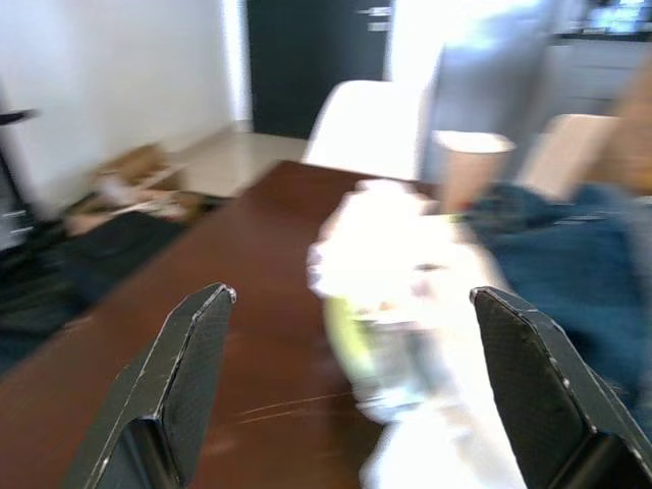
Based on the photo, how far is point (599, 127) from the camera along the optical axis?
3.309 feet

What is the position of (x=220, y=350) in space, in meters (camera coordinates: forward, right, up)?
(0.096, -0.026, -0.025)

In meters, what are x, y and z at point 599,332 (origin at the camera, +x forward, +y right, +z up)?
(0.243, 0.158, -0.053)

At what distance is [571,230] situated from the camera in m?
0.31

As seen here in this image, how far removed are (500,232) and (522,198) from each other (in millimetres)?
41

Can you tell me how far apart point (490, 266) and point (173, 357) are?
11.28 inches

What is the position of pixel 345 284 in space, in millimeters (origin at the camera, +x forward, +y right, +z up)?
(282, 10, -29)

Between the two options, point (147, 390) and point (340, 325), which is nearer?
point (147, 390)

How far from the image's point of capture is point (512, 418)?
0.09 meters

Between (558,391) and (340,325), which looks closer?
(558,391)

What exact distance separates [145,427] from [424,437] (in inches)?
7.92

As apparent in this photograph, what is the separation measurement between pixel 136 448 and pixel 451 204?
549mm

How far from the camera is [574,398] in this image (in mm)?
69

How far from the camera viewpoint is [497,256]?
324mm

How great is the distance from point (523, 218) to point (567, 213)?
0.04 m

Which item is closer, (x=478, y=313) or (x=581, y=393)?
(x=581, y=393)

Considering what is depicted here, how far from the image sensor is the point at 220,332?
0.323 ft

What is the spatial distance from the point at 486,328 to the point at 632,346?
0.18 meters

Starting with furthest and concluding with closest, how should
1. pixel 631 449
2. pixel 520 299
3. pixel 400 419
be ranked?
1. pixel 400 419
2. pixel 520 299
3. pixel 631 449

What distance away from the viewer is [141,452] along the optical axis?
0.215 ft

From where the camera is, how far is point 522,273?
300mm

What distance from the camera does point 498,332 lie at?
0.10m

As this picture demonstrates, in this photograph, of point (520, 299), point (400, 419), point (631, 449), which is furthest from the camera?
point (400, 419)
